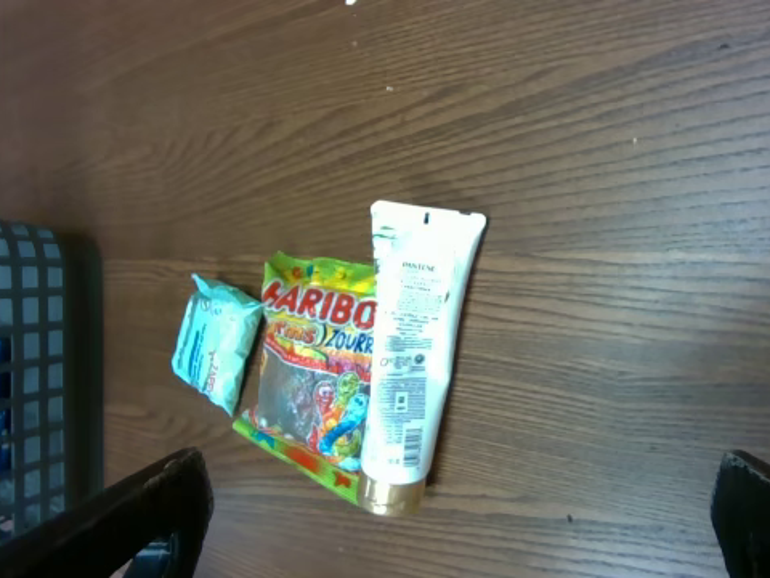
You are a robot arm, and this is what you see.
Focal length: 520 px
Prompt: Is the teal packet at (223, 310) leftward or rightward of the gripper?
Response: left

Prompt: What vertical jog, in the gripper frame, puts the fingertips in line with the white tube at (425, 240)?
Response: down 0.046 m

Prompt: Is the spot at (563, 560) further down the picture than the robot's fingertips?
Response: yes

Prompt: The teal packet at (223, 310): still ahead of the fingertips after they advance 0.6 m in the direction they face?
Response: no

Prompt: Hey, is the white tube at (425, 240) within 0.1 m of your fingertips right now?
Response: no

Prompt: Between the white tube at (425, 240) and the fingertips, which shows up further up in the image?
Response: the white tube at (425, 240)

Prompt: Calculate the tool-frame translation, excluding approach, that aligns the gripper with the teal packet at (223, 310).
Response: left 0.205 m, then down 0.134 m

